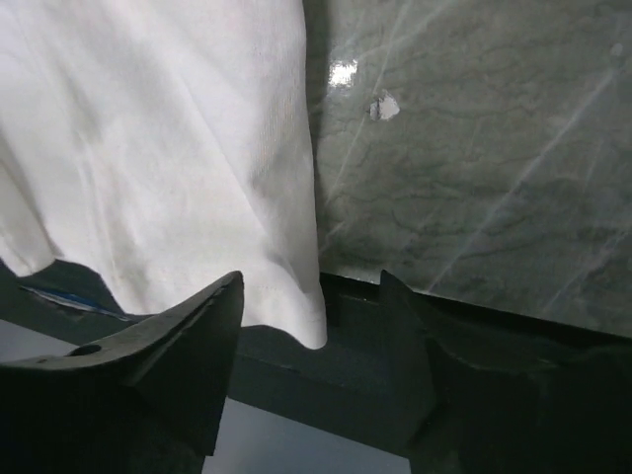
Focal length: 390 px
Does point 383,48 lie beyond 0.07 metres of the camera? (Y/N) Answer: Y
